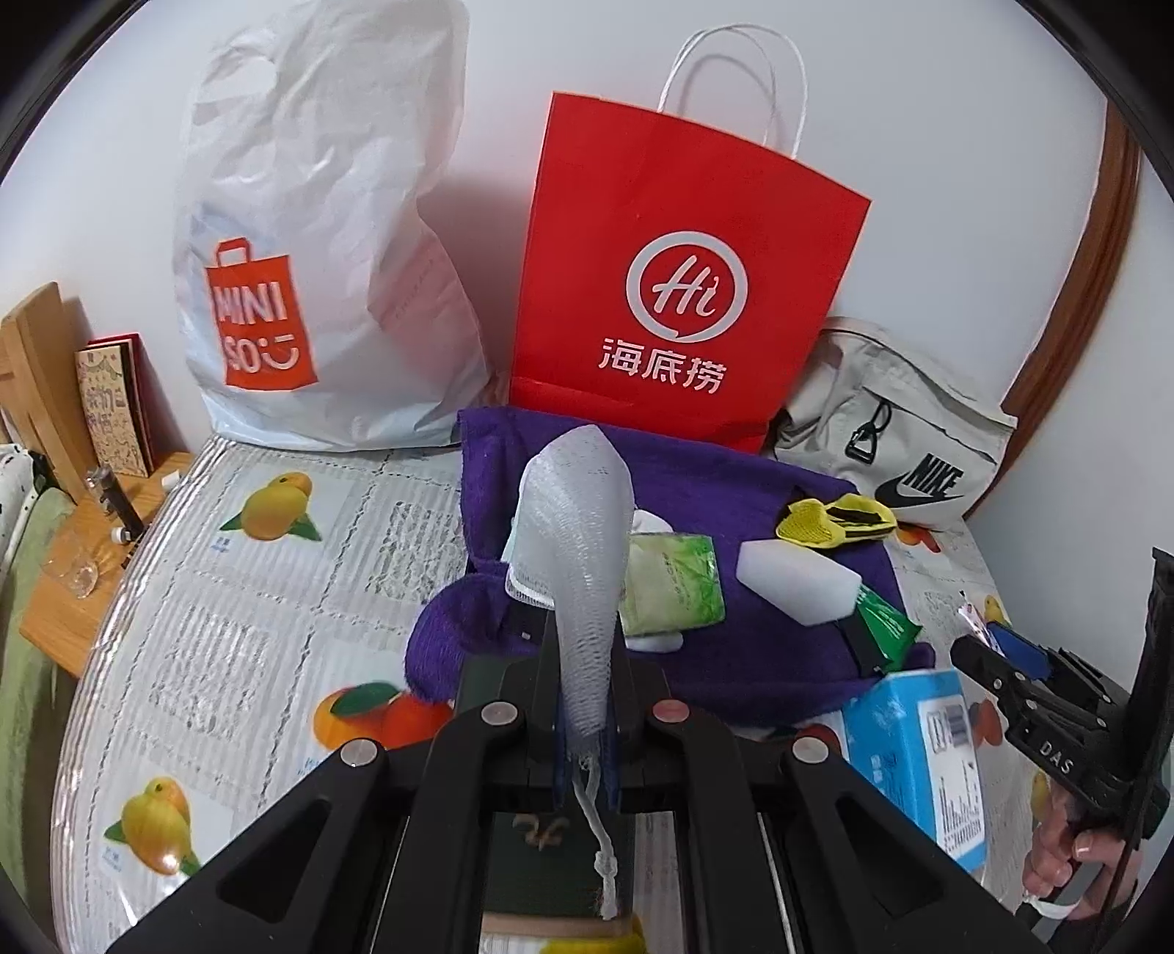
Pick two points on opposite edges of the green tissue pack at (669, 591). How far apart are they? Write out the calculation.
Actual size ~ 5.7 cm
Edges: (662, 533), (674, 630)
Size in the image = sqrt((674 - 662)**2 + (630 - 533)**2) = 98 px
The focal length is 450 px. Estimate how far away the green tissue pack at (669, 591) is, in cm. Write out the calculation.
Distance = focal length * actual size / size in the image = 450 * 5.7 / 98 = 26.2 cm
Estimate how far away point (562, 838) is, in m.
0.138
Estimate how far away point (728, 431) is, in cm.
36.3
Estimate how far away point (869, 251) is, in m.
0.341
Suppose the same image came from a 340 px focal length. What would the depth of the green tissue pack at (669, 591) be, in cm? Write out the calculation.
Distance = focal length * actual size / size in the image = 340 * 5.7 / 98 = 19.8 cm
